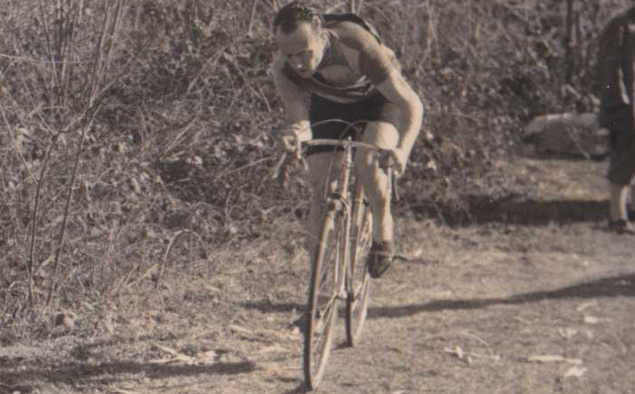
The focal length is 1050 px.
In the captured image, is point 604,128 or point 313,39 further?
point 604,128

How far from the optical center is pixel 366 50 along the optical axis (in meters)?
5.46

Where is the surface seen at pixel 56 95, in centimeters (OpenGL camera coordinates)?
(-170, 66, -678)

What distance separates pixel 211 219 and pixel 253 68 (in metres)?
1.27

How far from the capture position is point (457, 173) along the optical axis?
10.2 metres

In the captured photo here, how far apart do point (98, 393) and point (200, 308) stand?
169cm

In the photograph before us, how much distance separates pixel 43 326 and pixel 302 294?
7.07 feet

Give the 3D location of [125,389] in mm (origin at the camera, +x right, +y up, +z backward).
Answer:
(-1037, -1038, -5623)

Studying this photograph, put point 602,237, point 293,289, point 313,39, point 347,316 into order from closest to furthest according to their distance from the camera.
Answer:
point 313,39, point 347,316, point 293,289, point 602,237

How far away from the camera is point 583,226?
10155mm

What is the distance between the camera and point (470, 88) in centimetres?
1065

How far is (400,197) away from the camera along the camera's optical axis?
384 inches

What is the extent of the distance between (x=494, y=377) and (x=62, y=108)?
302cm

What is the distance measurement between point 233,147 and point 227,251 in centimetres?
81

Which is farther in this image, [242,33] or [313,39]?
[242,33]

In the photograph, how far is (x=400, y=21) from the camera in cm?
970

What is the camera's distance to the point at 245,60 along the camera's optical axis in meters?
8.43

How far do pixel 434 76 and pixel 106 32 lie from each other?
4.15 m

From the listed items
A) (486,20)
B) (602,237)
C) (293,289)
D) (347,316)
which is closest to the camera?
(347,316)

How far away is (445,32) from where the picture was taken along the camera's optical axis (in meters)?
10.8

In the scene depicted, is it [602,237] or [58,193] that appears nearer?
[58,193]

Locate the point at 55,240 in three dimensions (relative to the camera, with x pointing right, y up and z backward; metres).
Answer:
(-1.62, -0.27, -6.42)

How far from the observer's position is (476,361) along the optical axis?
6299mm
